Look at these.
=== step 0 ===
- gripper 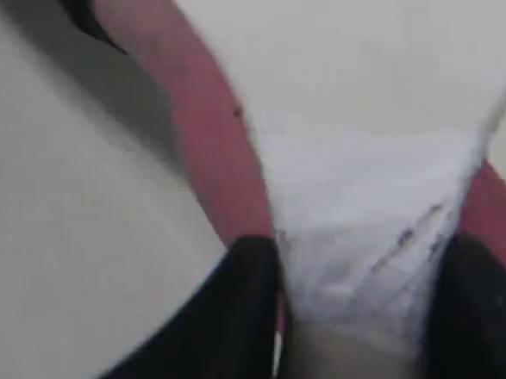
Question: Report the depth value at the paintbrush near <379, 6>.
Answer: 93 mm

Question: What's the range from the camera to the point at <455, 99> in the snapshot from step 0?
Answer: 92 mm

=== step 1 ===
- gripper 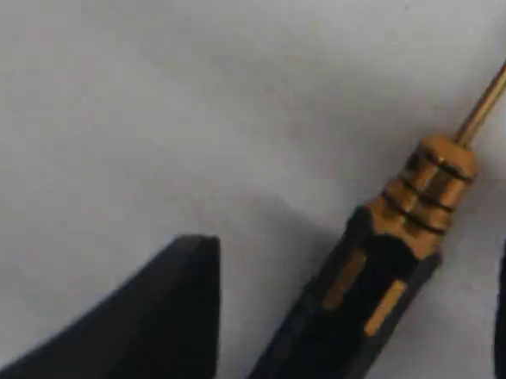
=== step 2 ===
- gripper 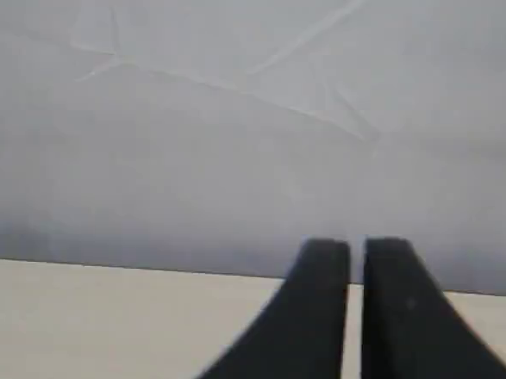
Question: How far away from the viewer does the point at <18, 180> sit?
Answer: 753 mm

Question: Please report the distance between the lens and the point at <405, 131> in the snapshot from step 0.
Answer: 93 mm

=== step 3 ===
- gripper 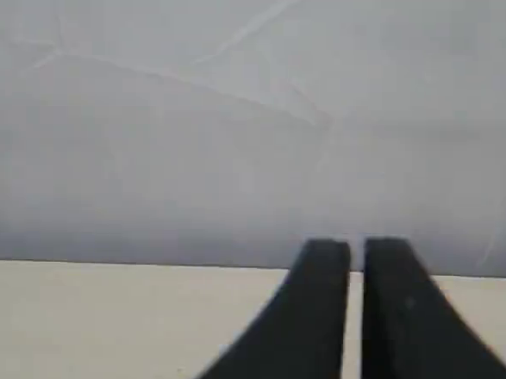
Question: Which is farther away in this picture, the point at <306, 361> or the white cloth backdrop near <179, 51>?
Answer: The white cloth backdrop near <179, 51>

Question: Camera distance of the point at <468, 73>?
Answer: 684 mm

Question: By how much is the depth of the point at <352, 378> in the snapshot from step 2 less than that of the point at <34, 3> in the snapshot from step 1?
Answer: 45 mm

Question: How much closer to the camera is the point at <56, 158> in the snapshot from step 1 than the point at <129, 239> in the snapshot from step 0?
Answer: 252 mm

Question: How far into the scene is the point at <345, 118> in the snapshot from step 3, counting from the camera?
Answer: 705 mm

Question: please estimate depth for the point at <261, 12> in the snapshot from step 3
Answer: 675 mm

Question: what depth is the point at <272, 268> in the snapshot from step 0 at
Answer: 106 mm

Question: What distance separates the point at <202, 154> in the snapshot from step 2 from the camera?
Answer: 728 mm

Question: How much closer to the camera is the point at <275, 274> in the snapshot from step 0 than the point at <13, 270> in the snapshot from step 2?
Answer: 607 mm

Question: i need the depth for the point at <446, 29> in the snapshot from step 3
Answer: 670 mm

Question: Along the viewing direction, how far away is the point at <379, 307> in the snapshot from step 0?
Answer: 99 mm

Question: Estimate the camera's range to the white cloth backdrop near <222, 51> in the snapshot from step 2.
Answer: 692 mm

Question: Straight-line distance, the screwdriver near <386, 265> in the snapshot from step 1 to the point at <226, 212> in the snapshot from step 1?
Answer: 36 mm

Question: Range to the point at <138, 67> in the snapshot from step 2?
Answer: 705 mm

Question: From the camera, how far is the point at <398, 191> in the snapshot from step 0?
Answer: 94 mm

